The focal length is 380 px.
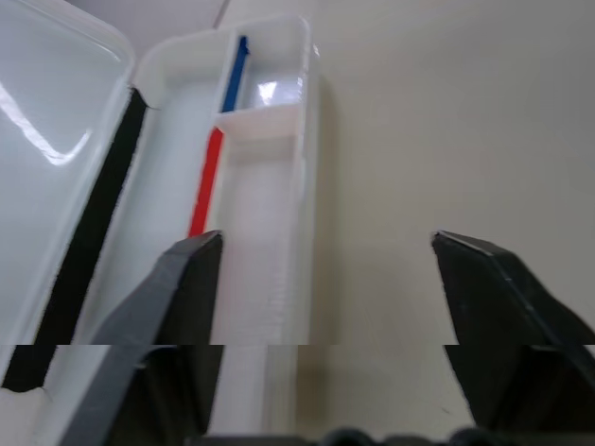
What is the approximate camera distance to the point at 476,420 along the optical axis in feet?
0.247

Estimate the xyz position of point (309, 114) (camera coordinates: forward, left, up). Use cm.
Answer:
(14.8, -0.5, 4.3)

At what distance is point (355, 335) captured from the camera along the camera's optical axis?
0.111m

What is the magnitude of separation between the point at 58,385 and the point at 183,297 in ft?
0.296

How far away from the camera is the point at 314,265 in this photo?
0.415ft

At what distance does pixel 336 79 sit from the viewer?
171 millimetres

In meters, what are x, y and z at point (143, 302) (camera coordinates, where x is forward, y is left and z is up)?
(0.067, 0.028, -0.014)

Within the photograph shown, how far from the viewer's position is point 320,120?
162 millimetres

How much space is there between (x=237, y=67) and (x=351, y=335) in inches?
5.20

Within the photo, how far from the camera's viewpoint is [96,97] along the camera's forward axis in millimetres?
181

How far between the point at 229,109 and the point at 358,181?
2.61 inches

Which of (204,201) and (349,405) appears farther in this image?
(204,201)

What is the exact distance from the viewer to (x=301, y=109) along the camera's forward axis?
142 mm

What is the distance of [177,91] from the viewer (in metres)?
0.188

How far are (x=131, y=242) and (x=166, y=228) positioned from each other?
15 millimetres

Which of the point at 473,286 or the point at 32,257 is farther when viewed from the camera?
the point at 32,257

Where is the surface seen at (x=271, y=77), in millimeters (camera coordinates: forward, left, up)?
(179, 12, 70)

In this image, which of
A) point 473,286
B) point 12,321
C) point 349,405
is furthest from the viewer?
point 12,321

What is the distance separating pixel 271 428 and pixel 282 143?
10.6 cm

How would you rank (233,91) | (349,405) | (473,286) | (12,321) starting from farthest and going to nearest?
(233,91) → (12,321) → (349,405) → (473,286)

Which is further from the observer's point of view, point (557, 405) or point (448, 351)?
point (448, 351)

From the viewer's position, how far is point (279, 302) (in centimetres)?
11.7

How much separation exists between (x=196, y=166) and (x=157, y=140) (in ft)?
0.091
